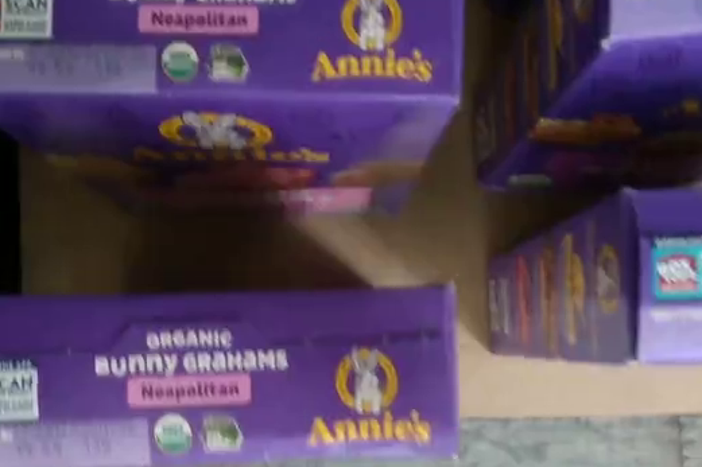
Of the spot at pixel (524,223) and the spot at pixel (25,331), the spot at pixel (25,331) is higher.
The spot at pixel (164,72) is 202 millimetres above the shelf.
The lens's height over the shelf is 410 millimetres.
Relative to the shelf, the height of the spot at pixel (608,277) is 183 millimetres.
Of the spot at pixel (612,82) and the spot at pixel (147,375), the spot at pixel (147,375) is higher.
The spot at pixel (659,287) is 203 millimetres above the shelf.
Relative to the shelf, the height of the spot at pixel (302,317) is 203 millimetres.
